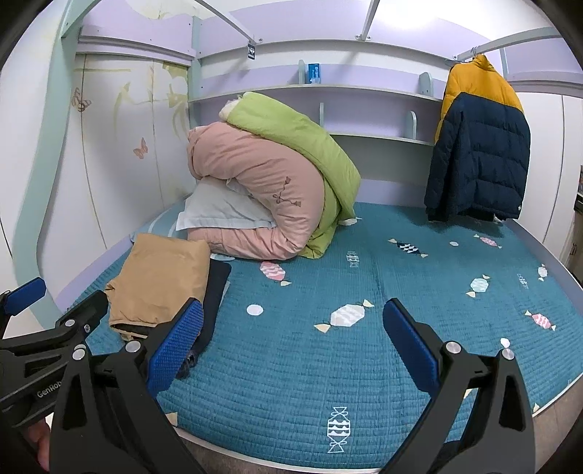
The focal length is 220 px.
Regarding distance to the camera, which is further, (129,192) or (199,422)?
(129,192)

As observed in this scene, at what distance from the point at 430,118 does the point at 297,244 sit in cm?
97.5

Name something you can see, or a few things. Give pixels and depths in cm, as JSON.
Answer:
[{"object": "pale pillow", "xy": [222, 212], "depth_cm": 73.9}, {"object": "rolled pink quilt", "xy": [262, 182], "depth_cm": 68.2}, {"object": "folded tan garment", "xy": [160, 281], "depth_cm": 42.5}, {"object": "teal bed", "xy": [310, 365], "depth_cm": 42.0}, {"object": "green quilt", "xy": [302, 135], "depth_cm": 75.6}]

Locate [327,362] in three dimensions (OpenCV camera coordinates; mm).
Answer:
(75, 264, 423)

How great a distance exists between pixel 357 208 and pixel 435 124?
0.654 m

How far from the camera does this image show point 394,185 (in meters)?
1.142

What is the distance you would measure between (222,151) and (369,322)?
0.680 m

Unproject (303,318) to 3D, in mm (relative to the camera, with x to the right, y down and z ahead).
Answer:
(30, 201, 541)

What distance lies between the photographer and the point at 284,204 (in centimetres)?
68.4

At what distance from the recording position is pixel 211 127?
0.694 meters

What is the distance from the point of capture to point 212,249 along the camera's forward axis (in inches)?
30.29

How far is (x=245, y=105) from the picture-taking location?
703mm

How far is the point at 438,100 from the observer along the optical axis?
2.470 feet

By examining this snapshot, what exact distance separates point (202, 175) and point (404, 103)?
1.036m

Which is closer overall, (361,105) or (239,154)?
(239,154)

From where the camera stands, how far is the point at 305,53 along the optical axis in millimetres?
891

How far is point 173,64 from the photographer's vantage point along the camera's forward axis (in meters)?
0.803

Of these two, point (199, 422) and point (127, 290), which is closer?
point (199, 422)
